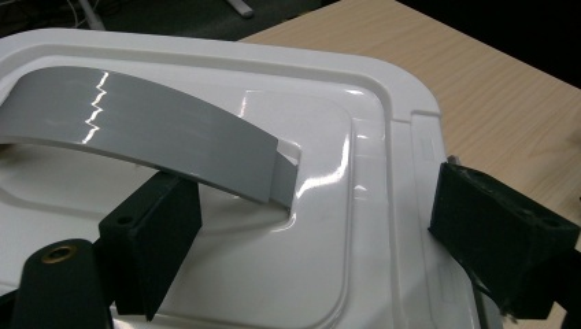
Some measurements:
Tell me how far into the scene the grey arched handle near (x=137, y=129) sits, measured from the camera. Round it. Roughly 11 centimetres.
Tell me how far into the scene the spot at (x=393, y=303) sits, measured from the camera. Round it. Roughly 10 centimetres.
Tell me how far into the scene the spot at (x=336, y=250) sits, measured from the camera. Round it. Roughly 12 centimetres.
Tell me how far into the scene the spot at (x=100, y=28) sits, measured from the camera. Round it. Roughly 154 centimetres.
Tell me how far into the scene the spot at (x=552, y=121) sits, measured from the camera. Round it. Roughly 31 centimetres.
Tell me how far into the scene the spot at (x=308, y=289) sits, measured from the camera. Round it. Roughly 10 centimetres.
